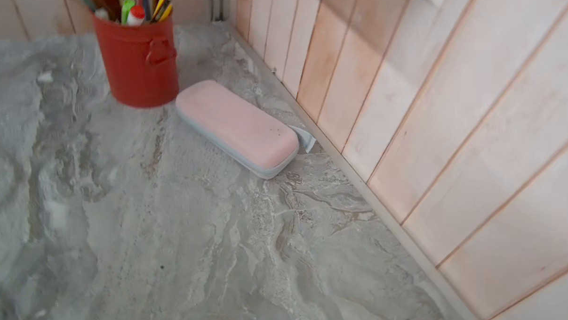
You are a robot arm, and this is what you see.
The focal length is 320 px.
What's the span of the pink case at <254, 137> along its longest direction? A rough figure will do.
Roughly 0.17 m.

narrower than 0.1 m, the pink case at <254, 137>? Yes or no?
Yes.

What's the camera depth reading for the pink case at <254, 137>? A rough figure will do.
It's about 0.41 m away.

